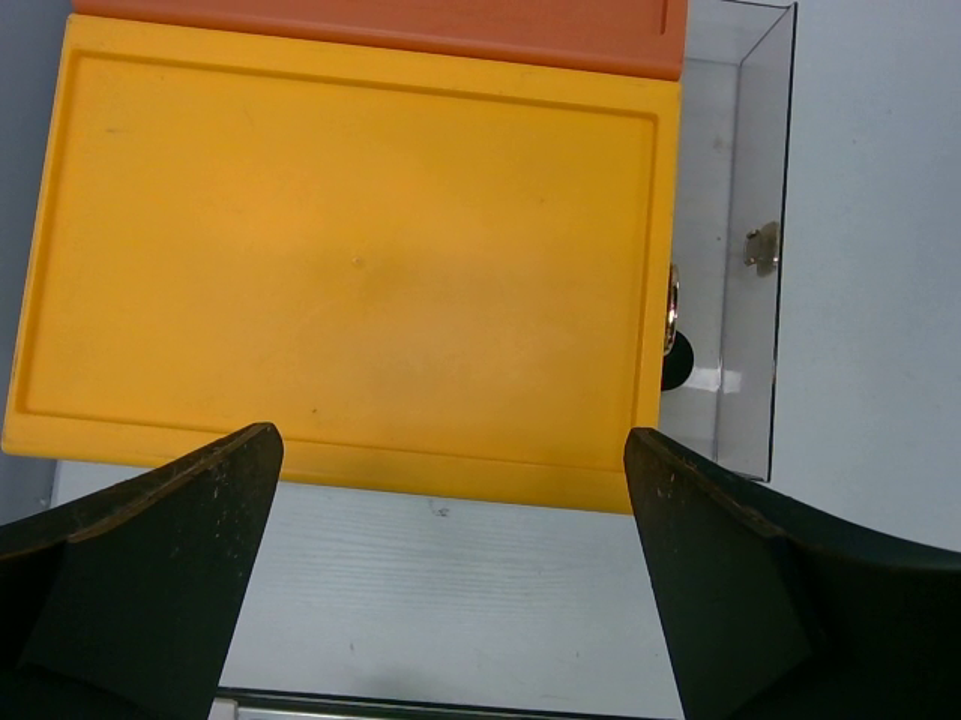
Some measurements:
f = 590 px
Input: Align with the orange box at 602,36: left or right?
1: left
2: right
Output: 2
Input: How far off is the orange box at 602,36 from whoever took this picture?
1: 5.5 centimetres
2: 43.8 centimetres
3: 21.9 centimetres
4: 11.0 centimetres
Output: 3
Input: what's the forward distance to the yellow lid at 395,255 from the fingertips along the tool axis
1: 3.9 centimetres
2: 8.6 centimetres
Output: 2
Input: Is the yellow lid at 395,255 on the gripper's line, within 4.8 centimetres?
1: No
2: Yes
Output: 2
